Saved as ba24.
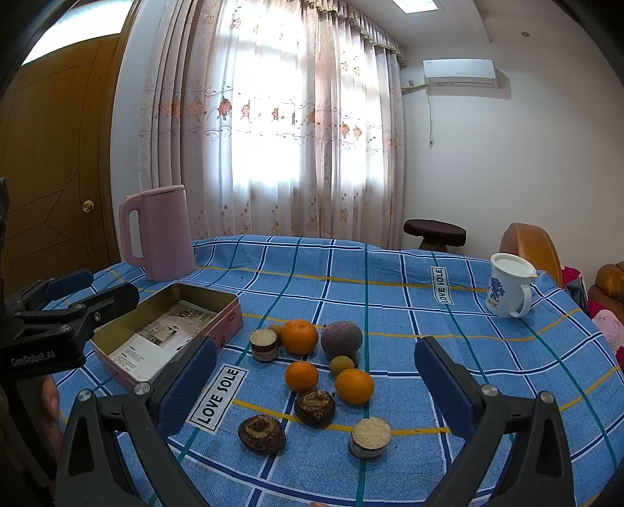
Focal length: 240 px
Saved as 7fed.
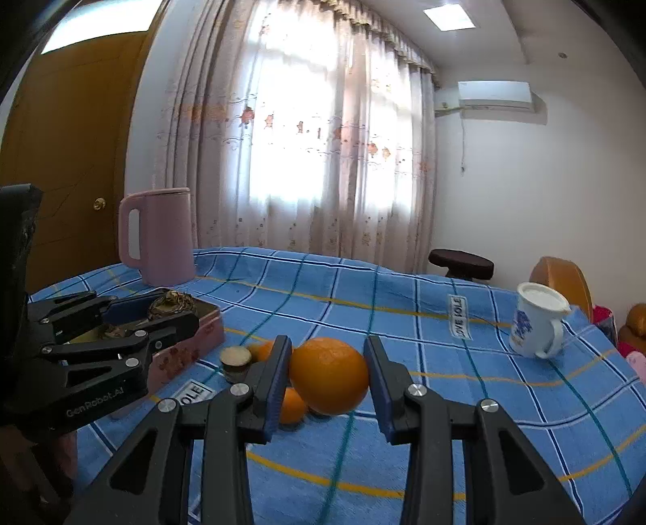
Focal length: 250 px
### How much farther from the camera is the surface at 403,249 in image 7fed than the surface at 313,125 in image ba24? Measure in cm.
81.3

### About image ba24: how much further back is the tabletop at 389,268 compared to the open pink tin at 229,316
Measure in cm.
16.1

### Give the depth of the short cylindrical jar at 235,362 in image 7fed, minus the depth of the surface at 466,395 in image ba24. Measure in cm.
17.0

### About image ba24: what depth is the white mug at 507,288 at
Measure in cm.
31.8

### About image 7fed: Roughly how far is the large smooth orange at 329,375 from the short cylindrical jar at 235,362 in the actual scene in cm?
17.0

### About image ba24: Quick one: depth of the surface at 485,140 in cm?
167.9

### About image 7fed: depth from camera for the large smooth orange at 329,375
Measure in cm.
9.8

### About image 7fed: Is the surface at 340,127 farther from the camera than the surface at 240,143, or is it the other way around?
surface at 340,127

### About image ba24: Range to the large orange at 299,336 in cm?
28.3

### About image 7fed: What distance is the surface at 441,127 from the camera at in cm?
210.4

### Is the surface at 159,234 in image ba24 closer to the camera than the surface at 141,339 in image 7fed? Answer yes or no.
no

